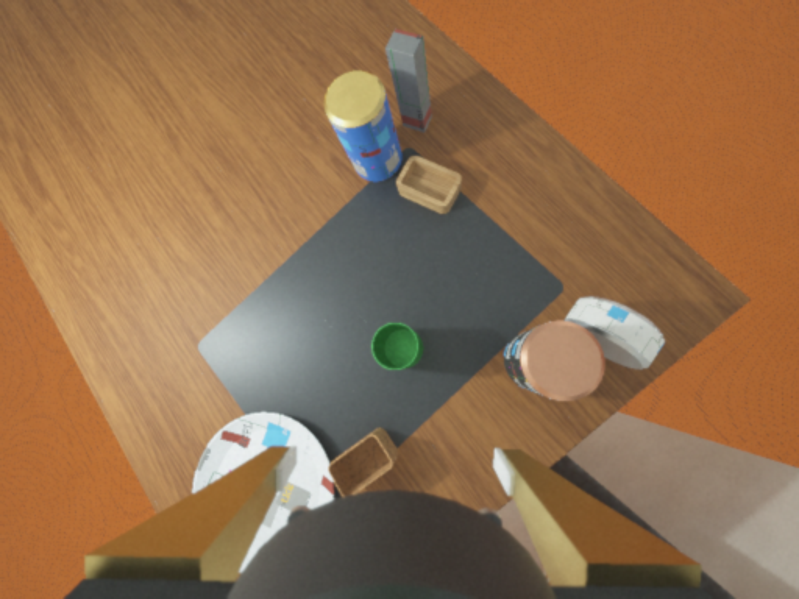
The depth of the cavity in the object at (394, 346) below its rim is 61 mm.
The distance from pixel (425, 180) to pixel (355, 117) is 132 mm.
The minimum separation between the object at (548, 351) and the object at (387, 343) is 93 mm.
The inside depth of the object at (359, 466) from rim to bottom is 41 mm.
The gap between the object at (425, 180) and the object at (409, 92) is 48 mm.
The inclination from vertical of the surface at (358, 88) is 90 degrees.
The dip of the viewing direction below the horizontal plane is 77 degrees.
